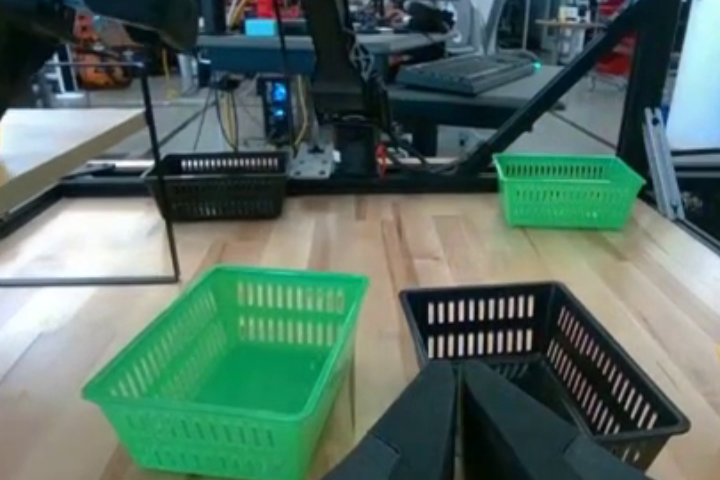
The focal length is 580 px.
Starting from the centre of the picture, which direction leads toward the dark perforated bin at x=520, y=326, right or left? Right.
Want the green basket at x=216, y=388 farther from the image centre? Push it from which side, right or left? Right.
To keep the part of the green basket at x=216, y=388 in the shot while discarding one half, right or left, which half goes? Right.
